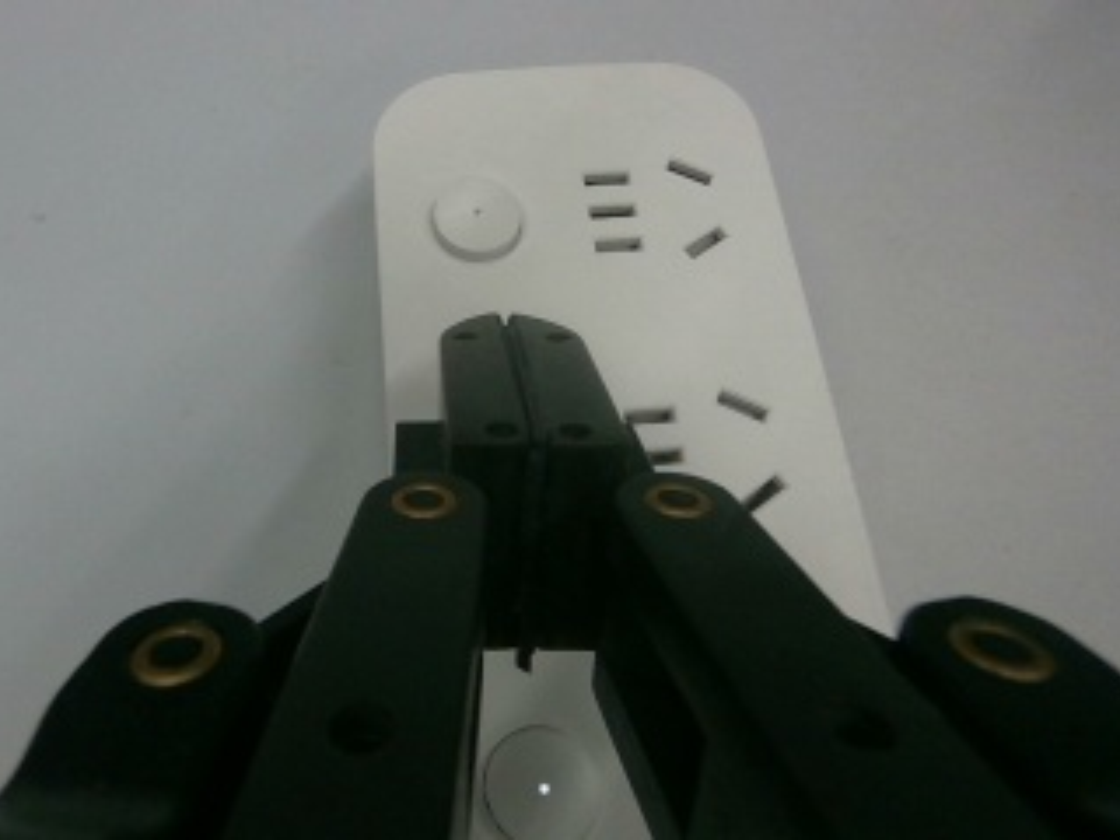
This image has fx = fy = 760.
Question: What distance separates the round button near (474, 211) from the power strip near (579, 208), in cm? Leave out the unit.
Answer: 1.8

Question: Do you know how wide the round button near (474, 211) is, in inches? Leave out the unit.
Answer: 0.6

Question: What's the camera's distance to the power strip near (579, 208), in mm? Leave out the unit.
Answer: 128

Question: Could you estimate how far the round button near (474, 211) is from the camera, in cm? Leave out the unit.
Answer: 12.5

